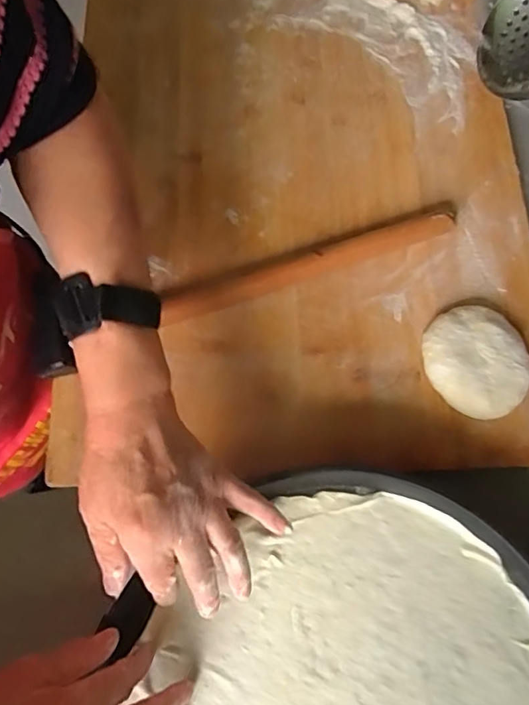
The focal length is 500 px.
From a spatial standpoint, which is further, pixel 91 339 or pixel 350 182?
pixel 350 182

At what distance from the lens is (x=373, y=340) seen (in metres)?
0.450

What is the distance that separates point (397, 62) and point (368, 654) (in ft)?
1.823

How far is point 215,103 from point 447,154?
24.5 cm

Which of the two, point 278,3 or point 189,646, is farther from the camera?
point 278,3

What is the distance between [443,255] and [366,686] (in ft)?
1.160

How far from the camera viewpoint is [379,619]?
1.213ft

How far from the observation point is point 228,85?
0.511 m

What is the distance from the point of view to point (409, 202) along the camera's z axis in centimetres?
48.2

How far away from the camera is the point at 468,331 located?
0.433 metres

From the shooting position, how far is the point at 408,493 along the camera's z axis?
1.260 feet

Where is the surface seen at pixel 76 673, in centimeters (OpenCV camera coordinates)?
(-10.8, 18.4, 30.7)

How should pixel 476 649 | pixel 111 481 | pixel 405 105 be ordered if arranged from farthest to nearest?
pixel 405 105, pixel 476 649, pixel 111 481

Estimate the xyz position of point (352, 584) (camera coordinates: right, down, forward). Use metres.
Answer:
(0.065, 0.168, 0.375)

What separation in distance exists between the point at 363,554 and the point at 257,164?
36.4cm

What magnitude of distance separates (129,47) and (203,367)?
36.2 cm

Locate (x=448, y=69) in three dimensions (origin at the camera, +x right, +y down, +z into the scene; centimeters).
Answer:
(20.1, -30.9, 52.2)

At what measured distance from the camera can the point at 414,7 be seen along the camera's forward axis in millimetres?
531

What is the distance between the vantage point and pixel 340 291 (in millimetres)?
465

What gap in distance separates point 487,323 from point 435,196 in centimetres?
14.1

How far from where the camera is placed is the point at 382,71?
0.520m

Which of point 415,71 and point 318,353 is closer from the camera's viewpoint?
point 318,353

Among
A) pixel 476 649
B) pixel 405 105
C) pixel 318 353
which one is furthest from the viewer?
pixel 405 105
